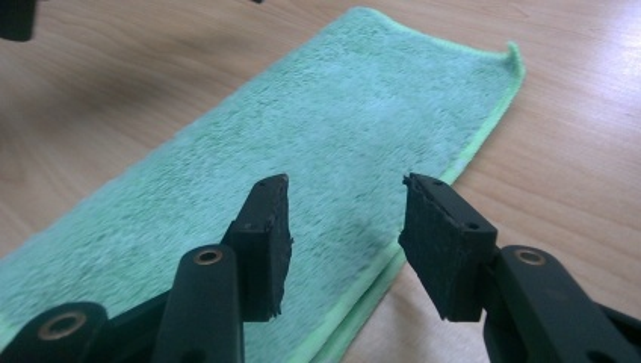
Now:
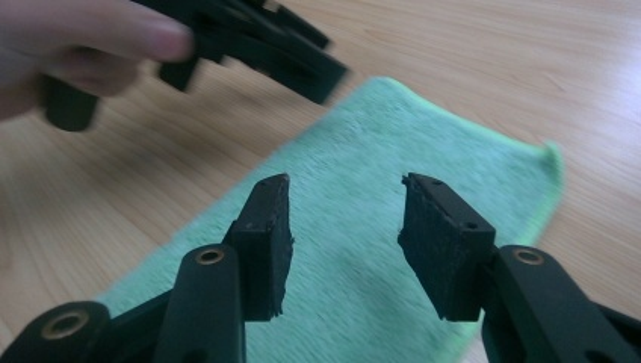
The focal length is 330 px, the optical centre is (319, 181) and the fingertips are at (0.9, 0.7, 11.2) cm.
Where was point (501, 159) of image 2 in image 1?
[470, 66]
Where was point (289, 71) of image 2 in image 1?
out of view
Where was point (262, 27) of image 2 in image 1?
out of view
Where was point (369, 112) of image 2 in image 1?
[350, 35]
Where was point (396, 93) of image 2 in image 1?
[374, 19]
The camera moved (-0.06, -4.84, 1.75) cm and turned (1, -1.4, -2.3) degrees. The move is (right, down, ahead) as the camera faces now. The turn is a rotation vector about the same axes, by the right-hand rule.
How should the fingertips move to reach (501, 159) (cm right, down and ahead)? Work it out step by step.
In image 1: (470, 66)
Lens distortion: small
With the camera's turn undone = (470, 66) rotated by (-1, 1.4, 2.3) degrees = (483, 77)
Shift in y = 77 - 159 = -82 px
Pixels from centre = 77 - 181 = -104 px
Depth = (focal length * move down - pixels from centre * move ahead) / shift = (330 * (-4.84) - (-104) * 1.75) / (-82) = (-1597.2 - (-182)) / (-82) = -1415.2 / (-82) = 17.3 cm
Right of the camera = (x - centre x) * depth / focal length = (501 - 319) * 17.3 / 330 = 9.5 cm
Down from the camera = (y - centre y) * depth / focal length = (159 - 181) * 17.3 / 330 = -1.2 cm
Offset = (right, down, depth) - fingertips = (9.5, -1.2, 17.3) - (0.9, 0.7, 11.2) = (8.6, -1.9, 6.1) cm
Is that point where the fingertips would close? no
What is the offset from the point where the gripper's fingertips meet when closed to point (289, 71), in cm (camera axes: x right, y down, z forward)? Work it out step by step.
In image 1: out of view, so can't triangulate
Depth by eye: about 15.7 cm
Right of the camera = (x - centre x) * depth / focal length = (289 - 319) * 15.7 / 330 = -1.4 cm
Down from the camera = (y - centre y) * depth / focal length = (71 - 181) * 15.7 / 330 = -5.2 cm
Offset = (right, down, depth) - fingertips = (-1.4, -5.2, 15.7) - (0.9, 0.7, 11.2) = (-2.3, -5.9, 4.5) cm
Is that point where the fingertips would close? no
